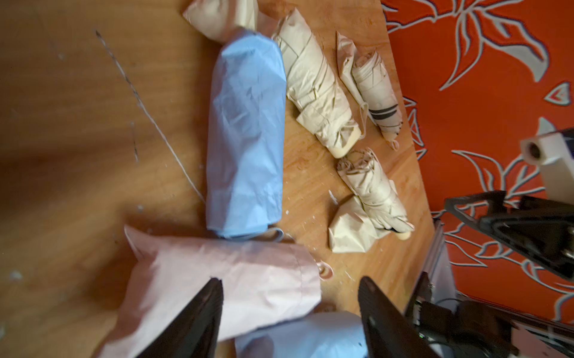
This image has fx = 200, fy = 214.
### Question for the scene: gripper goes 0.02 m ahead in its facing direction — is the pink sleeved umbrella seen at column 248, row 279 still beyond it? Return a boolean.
True

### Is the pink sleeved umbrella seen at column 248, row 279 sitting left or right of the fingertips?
left

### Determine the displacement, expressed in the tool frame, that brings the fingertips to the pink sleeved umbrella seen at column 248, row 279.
Left: 0.033 m / down: 0.056 m / forward: 0.046 m

